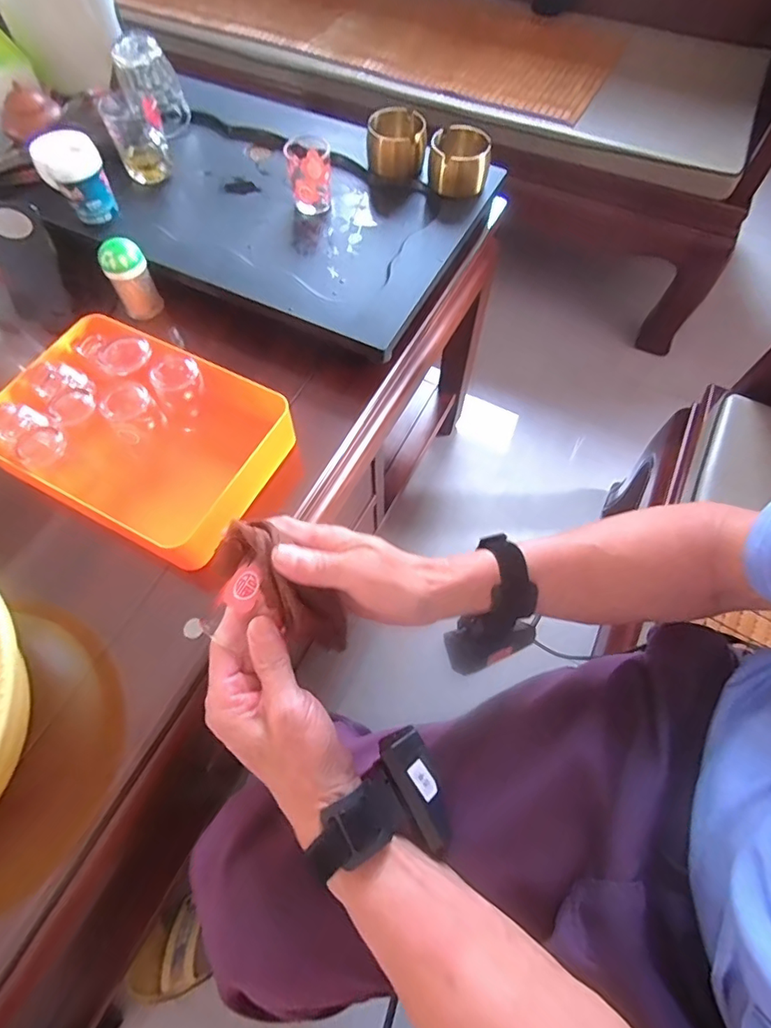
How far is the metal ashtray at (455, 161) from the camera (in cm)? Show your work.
Edge pixels: (459, 124), (459, 199)
Actual span ~ 9.8 cm
Span in the image = 199 - 124 = 75 px
Focal length ~ 510 px
Distance = focal length * actual span / span in the image = 510 * 9.8 / 75 = 66.6 cm
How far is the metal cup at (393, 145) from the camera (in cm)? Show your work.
Edge pixels: (396, 106), (396, 183)
Actual span ~ 10.3 cm
Span in the image = 183 - 106 = 77 px
Distance = focal length * actual span / span in the image = 510 * 10.3 / 77 = 68.2 cm
